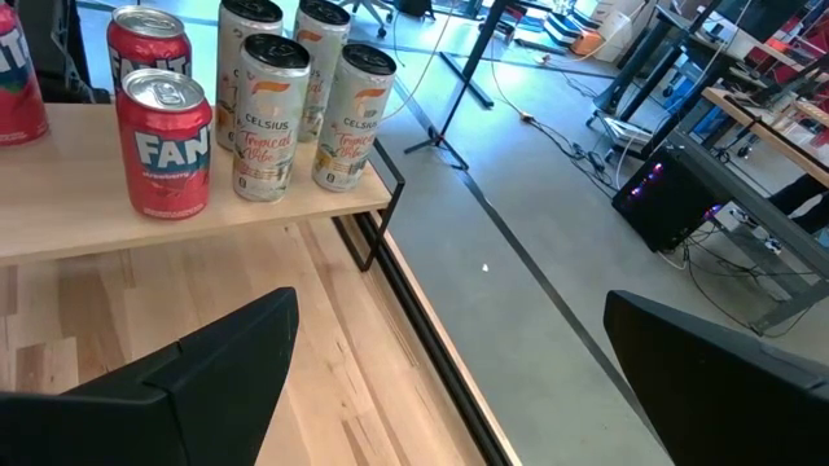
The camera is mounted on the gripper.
### Tell me whether the shelf board at column 70, row 218 or the dark-topped can at column 364, row 75 is closer to the end effector's fingertips.
The dark-topped can.

### Is the red can at column 148, row 40 higher or lower than the gripper's aim point in the wrist camera, and by what distance, in centimeters?
8.6 cm up.

### Which way, and how far, should the hand shift sideways to be centered on the red can at column 148, row 40, in centimeters?
24.8 cm to the left.

### gripper pushed 20 cm where it points... still short of the red can at column 148, row 40?
Yes.

